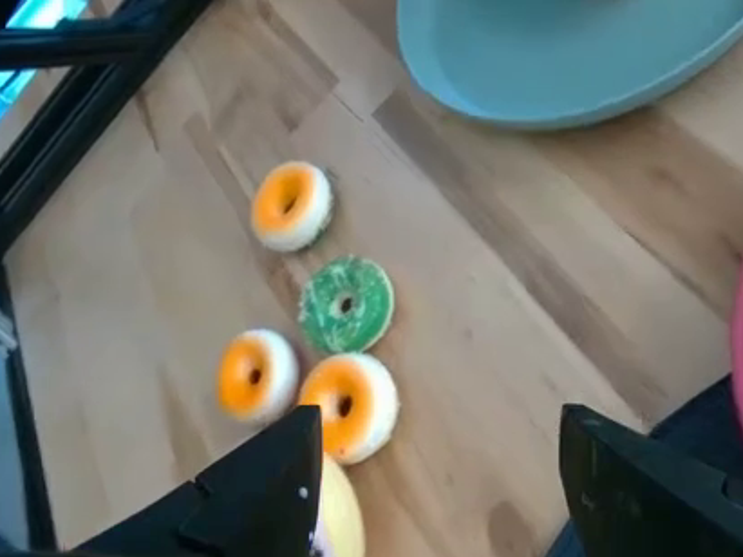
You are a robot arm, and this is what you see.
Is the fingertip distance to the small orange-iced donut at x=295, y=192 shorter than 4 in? No.
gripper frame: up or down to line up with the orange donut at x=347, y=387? Down.
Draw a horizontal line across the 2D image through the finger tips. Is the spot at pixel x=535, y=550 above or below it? Below.
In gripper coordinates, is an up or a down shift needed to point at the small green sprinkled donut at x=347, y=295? Down.
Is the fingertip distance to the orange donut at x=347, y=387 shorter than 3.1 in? No.
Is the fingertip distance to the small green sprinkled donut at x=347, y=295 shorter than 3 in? No.
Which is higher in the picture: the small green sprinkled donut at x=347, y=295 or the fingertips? The small green sprinkled donut at x=347, y=295.
